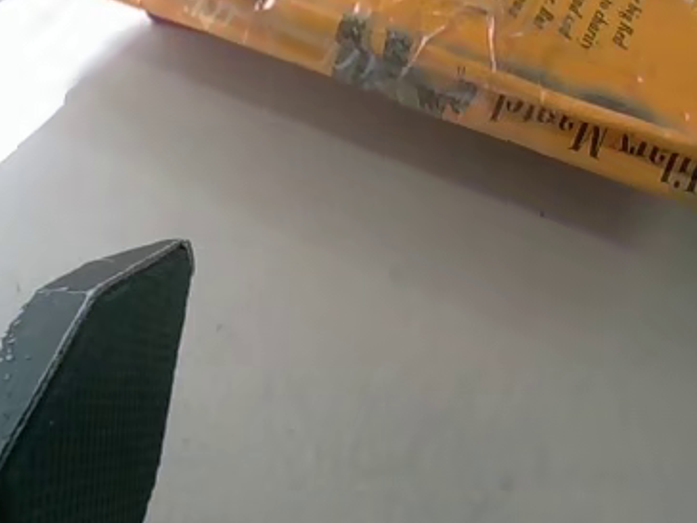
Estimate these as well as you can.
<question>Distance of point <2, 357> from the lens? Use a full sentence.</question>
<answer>From the lens, point <2, 357> is about 0.07 m away.</answer>
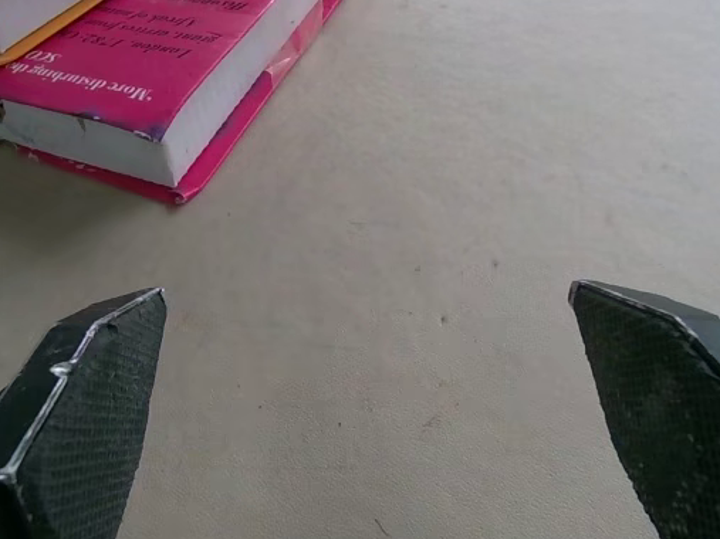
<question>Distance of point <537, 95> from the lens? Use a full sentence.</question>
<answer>From the lens, point <537, 95> is about 0.20 m away.</answer>
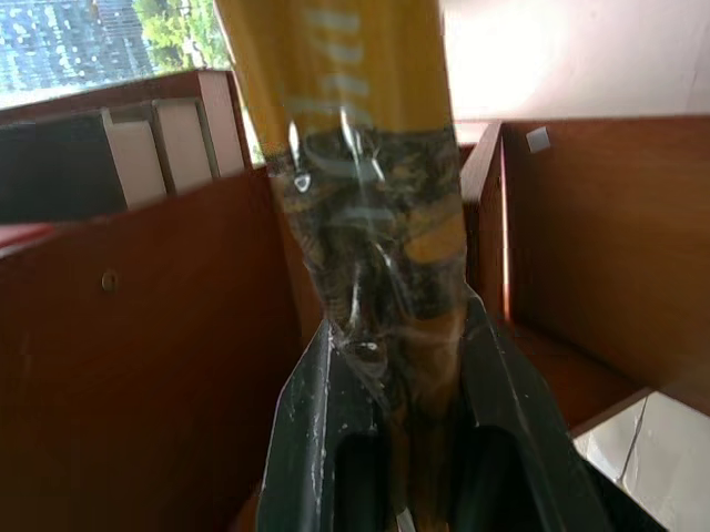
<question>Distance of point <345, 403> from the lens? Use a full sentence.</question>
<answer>From the lens, point <345, 403> is about 0.06 m away.</answer>
